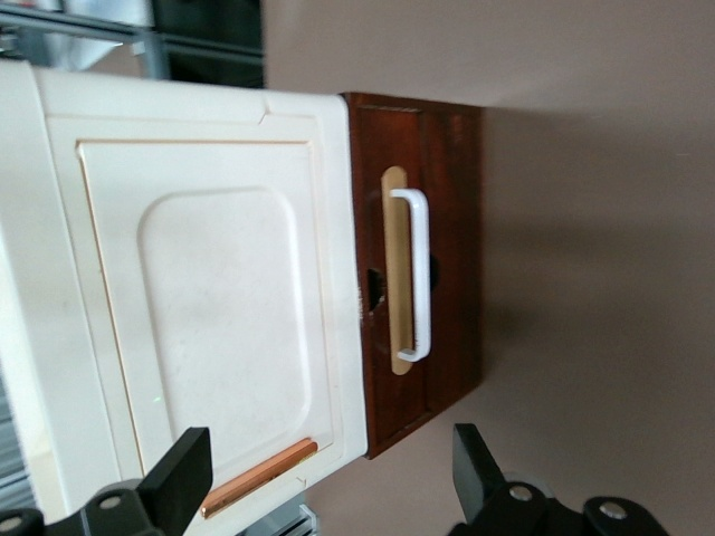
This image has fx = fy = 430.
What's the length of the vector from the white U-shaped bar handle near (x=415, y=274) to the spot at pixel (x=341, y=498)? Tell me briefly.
Somewhere around 67.5 centimetres.
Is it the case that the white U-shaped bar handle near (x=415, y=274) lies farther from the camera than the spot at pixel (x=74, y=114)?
yes
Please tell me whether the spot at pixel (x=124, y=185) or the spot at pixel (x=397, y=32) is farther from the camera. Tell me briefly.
It would be the spot at pixel (x=397, y=32).
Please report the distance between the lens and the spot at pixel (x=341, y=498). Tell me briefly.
Looks like 88.9 centimetres.
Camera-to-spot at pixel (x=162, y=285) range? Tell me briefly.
27.7 centimetres.
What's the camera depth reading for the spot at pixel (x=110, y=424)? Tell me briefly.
Close to 26.6 centimetres.
